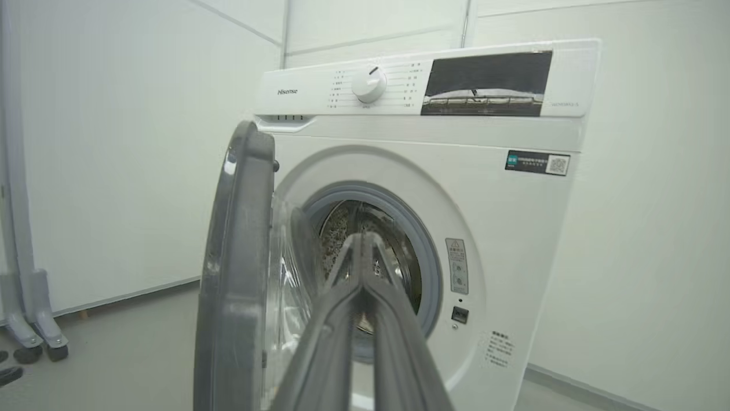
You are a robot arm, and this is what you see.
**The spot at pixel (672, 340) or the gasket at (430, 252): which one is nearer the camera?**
The gasket at (430, 252) is closer to the camera.

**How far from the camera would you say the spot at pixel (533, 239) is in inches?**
About 13.2 inches.

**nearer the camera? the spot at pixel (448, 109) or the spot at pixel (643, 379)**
The spot at pixel (448, 109) is nearer the lens.

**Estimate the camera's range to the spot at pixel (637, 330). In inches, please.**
Depth: 31.2 inches.

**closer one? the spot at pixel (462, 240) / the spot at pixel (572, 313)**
The spot at pixel (462, 240) is closer to the camera.

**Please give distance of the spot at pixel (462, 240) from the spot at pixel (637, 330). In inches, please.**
Around 32.5 inches.

